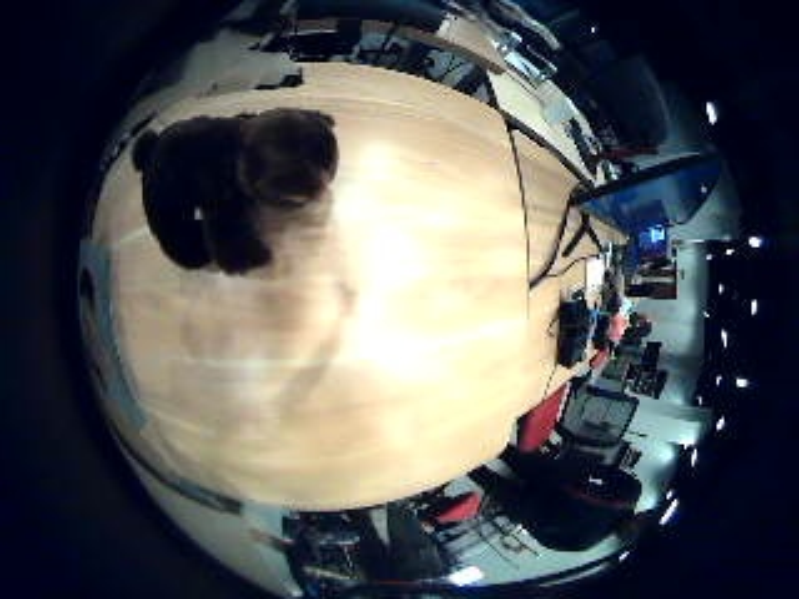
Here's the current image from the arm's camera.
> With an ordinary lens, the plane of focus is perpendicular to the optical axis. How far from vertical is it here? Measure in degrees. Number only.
71
